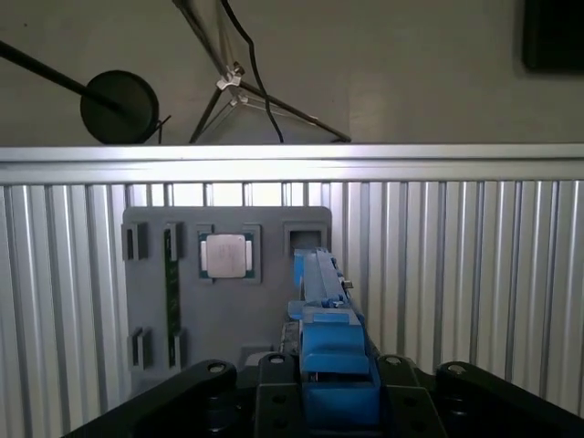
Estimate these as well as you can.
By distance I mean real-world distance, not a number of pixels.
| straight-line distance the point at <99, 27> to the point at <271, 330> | 1.20m. |
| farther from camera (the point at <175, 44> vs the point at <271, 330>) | The point at <175, 44>. |
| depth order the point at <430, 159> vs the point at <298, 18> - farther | The point at <298, 18>. |
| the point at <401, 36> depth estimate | 1.15m. |
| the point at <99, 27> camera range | 1.12m. |
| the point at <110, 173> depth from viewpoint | 0.35m. |
